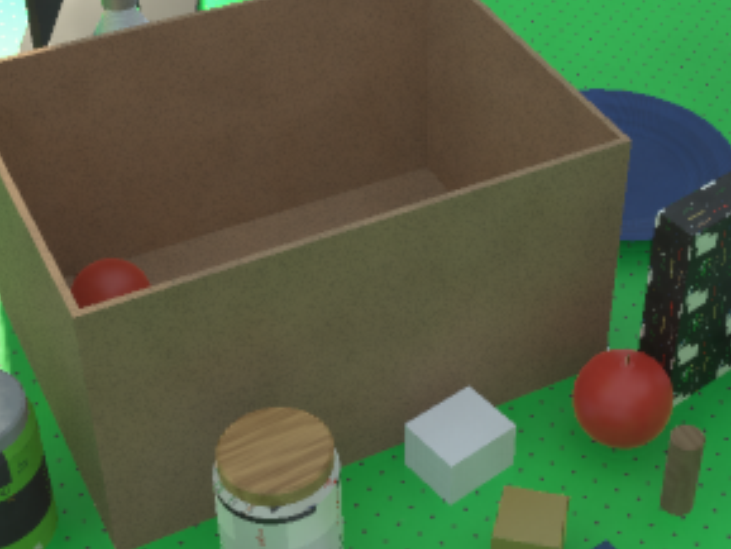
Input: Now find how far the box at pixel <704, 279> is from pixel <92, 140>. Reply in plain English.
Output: The distance from pixel <92, 140> to the box at pixel <704, 279> is 0.49 m.
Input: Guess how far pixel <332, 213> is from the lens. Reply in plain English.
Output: The photo places pixel <332, 213> at a depth of 1.31 m.
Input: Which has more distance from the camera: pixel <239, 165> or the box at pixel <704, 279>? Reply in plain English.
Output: Measured from the camera, the farther of the box at pixel <704, 279> and pixel <239, 165> is pixel <239, 165>.
